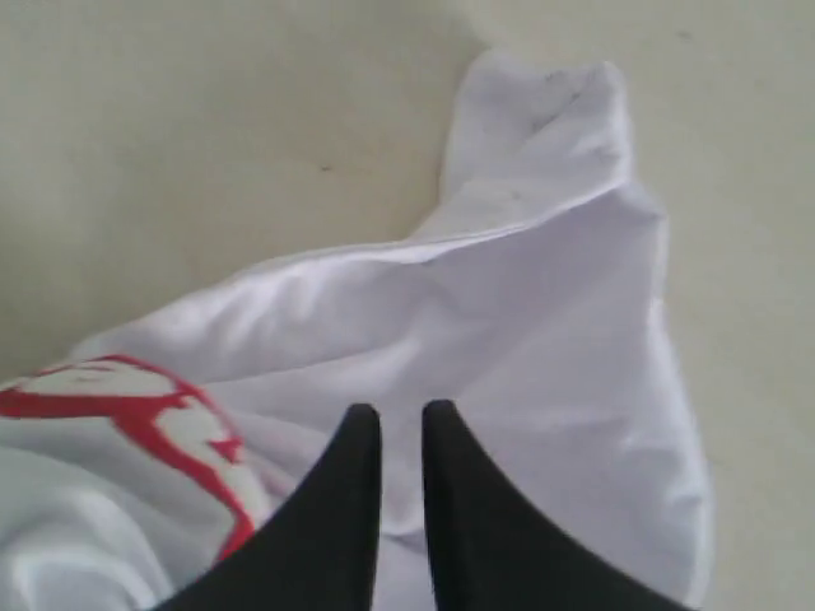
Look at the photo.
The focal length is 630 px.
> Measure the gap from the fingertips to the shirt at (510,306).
~0.175 meters
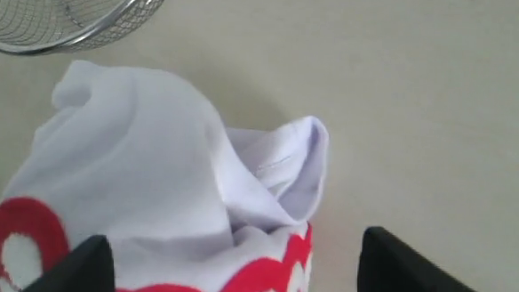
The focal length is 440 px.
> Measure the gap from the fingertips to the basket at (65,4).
~0.336 meters
